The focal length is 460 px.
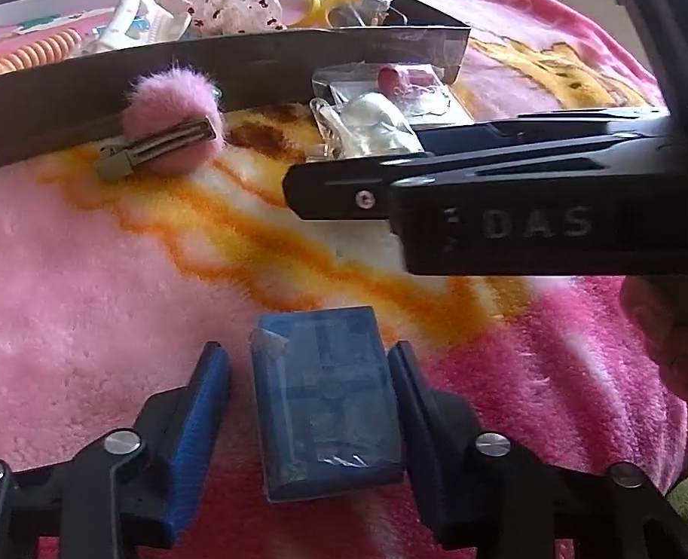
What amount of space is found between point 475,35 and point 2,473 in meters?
0.429

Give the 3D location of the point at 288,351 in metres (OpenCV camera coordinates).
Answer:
(-0.012, 0.016, 0.101)

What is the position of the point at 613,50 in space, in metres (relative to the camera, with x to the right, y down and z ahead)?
(0.338, -0.269, 0.448)

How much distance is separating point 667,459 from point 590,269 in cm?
11.2

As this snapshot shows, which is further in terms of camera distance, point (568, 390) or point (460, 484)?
point (568, 390)

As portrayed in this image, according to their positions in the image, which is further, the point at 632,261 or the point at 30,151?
the point at 30,151

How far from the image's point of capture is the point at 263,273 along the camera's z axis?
0.145m

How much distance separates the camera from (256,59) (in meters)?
0.185

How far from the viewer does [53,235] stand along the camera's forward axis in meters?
0.132

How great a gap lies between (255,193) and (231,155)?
0.072 feet

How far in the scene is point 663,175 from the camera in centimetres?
6.7

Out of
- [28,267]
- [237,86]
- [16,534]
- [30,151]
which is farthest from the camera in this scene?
[237,86]

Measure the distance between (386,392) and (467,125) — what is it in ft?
0.386

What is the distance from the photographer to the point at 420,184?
3.43 inches

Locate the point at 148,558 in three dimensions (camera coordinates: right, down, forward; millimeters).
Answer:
(-43, 66, 86)

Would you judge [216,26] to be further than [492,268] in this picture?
Yes

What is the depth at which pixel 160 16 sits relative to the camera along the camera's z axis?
0.624ft

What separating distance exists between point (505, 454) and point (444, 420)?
0.015 metres

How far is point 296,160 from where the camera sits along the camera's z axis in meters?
0.185

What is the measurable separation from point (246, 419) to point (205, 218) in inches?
2.86

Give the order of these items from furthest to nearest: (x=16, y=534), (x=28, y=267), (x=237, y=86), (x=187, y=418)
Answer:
1. (x=237, y=86)
2. (x=28, y=267)
3. (x=187, y=418)
4. (x=16, y=534)

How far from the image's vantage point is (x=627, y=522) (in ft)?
0.190

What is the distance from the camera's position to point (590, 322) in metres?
0.162
